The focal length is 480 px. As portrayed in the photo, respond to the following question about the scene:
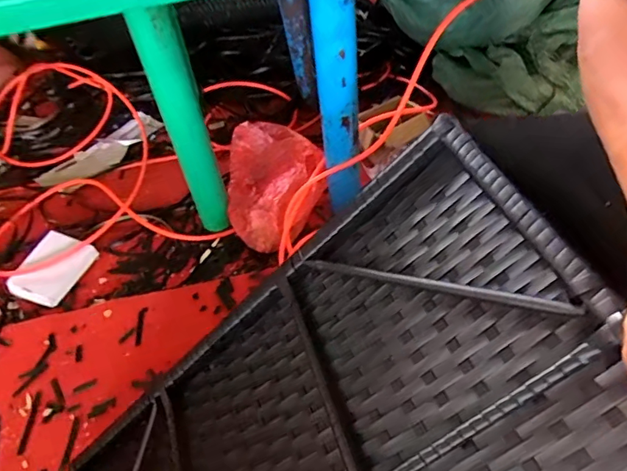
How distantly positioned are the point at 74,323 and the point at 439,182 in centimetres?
65.4

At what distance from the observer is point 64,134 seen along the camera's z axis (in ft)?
3.822

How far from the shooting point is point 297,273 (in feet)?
1.514

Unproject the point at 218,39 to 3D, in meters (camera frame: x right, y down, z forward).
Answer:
(-0.267, -0.551, 1.340)

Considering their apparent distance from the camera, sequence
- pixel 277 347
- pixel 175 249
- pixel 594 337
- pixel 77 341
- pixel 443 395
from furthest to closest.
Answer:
pixel 175 249 > pixel 77 341 > pixel 277 347 > pixel 443 395 > pixel 594 337

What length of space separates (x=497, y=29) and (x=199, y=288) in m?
0.913

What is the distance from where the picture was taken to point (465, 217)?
1.240 ft

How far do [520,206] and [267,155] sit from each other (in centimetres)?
66.5

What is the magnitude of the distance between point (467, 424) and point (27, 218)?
3.089ft

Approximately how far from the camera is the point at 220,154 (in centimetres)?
108.9

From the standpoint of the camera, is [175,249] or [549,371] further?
[175,249]

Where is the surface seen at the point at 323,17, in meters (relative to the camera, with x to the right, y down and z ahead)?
(0.014, -0.284, 0.622)

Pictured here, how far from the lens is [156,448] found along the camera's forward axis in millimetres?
522

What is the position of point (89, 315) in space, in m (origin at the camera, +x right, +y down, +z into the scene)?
(-0.367, 0.132, 0.782)

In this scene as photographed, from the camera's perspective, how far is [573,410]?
289 millimetres

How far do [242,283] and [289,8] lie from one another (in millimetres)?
568

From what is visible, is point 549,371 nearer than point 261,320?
Yes

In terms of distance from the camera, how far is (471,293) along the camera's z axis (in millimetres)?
347

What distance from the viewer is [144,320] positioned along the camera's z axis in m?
0.785

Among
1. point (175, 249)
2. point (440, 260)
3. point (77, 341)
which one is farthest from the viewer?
point (175, 249)

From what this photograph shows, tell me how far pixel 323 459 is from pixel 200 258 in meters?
0.545

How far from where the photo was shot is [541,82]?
1034 mm

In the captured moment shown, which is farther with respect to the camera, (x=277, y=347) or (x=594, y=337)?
(x=277, y=347)
